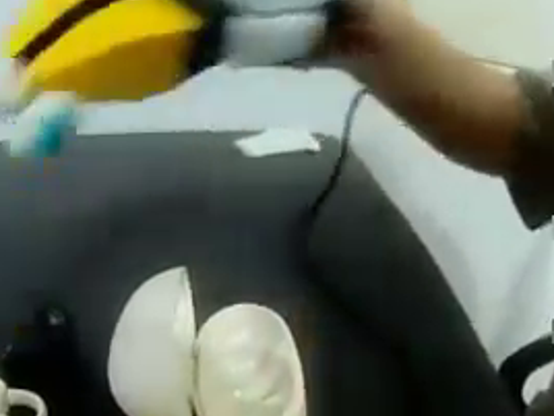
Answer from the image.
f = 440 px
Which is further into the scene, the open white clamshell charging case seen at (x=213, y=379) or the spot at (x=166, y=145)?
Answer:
That would be the spot at (x=166, y=145).
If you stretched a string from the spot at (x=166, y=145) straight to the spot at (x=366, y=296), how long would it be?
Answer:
It comes to 42.7 cm.
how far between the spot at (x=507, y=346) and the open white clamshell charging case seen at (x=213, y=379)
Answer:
They're about 99.0 cm apart.
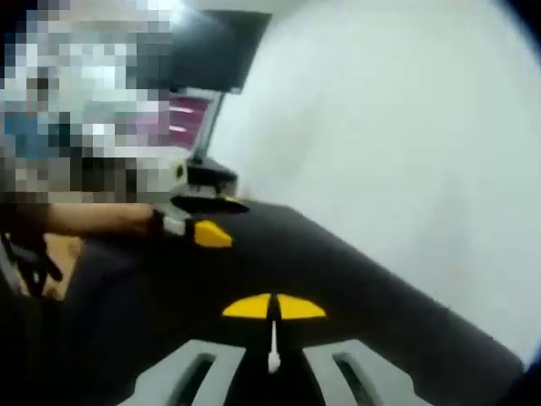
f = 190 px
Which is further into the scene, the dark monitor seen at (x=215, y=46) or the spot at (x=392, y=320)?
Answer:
That would be the dark monitor seen at (x=215, y=46).
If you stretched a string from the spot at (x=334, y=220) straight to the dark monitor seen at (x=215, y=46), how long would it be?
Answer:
It comes to 77.8 cm.
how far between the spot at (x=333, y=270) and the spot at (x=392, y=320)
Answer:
They're about 17.6 cm apart.
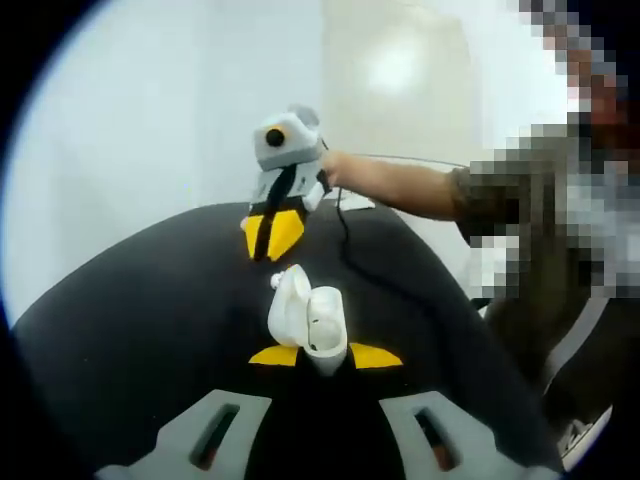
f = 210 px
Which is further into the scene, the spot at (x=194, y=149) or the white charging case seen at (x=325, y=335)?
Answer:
That would be the spot at (x=194, y=149).
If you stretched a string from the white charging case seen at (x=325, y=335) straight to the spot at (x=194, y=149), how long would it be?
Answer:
It comes to 86.8 cm.
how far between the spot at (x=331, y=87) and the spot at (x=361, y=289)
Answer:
They're about 70.5 cm apart.
